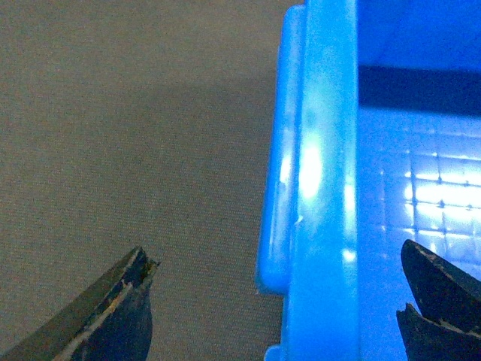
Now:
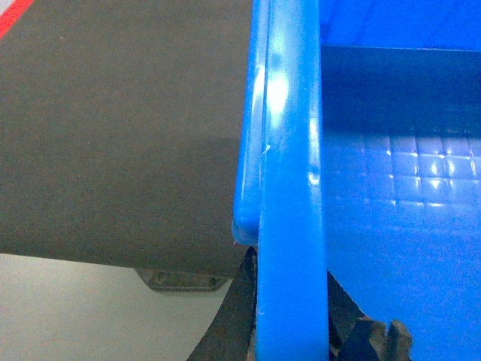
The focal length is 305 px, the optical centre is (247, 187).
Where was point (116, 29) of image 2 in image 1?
out of view
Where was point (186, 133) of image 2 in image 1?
[176, 198]
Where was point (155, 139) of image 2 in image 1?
[125, 208]
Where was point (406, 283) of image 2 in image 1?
out of view
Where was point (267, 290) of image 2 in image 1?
moved
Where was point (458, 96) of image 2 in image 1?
out of view
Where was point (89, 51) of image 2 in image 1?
[28, 25]
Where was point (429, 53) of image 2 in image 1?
out of view
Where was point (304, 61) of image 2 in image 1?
moved
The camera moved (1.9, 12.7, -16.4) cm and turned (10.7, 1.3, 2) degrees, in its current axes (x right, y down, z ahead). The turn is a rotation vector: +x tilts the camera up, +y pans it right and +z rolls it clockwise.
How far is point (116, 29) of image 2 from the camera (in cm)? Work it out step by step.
In image 1: out of view, so can't triangulate
Estimated depth ~ 54.0 cm
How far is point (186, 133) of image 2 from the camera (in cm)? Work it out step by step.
In image 1: (176, 198)
Lens distortion: small
With the camera's turn undone = (176, 198) rotated by (-10.7, -1.3, -2) degrees = (168, 259)
Disparity in y = 259 - 133 = 126 px
Pixels from centre = 259 - 187 = 72 px
Depth = (focal length * move down - pixels from centre * move ahead) / disparity = (305 * 12.7 - 72 * (-16.4)) / 126 = (3873.5 - (-1180.8)) / 126 = 5054.3 / 126 = 40.1 cm
